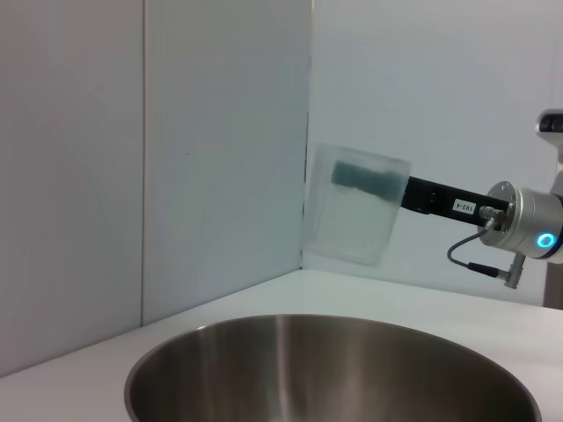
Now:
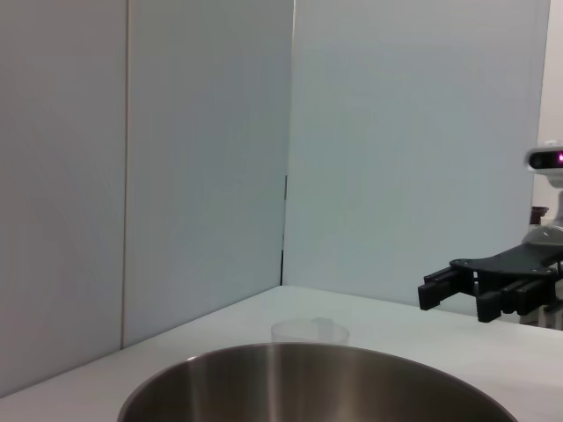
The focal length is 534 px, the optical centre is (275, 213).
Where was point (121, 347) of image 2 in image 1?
[141, 325]
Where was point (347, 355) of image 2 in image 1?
[355, 326]
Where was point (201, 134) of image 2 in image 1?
[217, 117]
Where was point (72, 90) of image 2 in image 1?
[88, 72]
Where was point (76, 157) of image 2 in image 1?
[93, 139]
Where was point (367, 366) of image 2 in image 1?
[375, 336]
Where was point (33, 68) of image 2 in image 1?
[50, 51]
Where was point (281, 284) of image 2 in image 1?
[300, 268]
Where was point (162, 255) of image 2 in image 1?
[180, 236]
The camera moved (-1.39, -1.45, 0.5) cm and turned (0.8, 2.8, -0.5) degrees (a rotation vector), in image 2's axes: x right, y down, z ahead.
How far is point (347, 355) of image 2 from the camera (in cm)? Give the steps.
Same point in image 1: (355, 326)
Lens distortion: small
Corrected for the turn = (355, 326) rotated by (-0.8, -2.8, 0.5) degrees = (328, 334)
Parallax in y = 334 - 355 = -21 px
Pixels from centre = 334 - 213 = 121 px
Depth = (focal length * move down - pixels from centre * move ahead) / parallax = (534 * (-1.45) - 121 * 0.5) / (-21) = (-774.3 - 60.5) / (-21) = -834.8 / (-21) = 39.8 cm
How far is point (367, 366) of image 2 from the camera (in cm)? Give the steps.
Same point in image 1: (375, 336)
Lens distortion: small
Corrected for the turn = (375, 336) rotated by (-0.8, -2.8, 0.5) degrees = (347, 344)
Parallax in y = 344 - 366 = -22 px
Pixels from centre = 344 - 213 = 131 px
Depth = (focal length * move down - pixels from centre * move ahead) / parallax = (534 * (-1.45) - 131 * 0.5) / (-22) = (-774.3 - 65.5) / (-22) = -839.8 / (-22) = 38.2 cm
